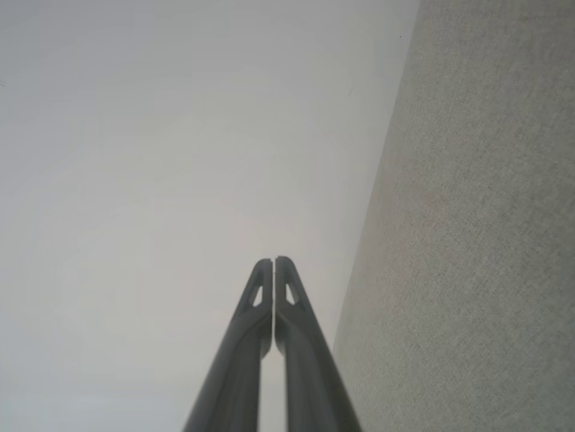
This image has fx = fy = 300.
pixel (61, 151)/pixel (557, 378) farther from lens: pixel (61, 151)
pixel (142, 45)/pixel (557, 161) farther from lens: pixel (142, 45)
pixel (50, 139)/pixel (567, 153) farther from lens: pixel (50, 139)
pixel (534, 231) range from camera: 0.156 meters
Euclidean distance pixel (557, 161) to pixel (557, 378): 0.103 meters
3D dist pixel (50, 139) to pixel (61, 151): 0.026 meters
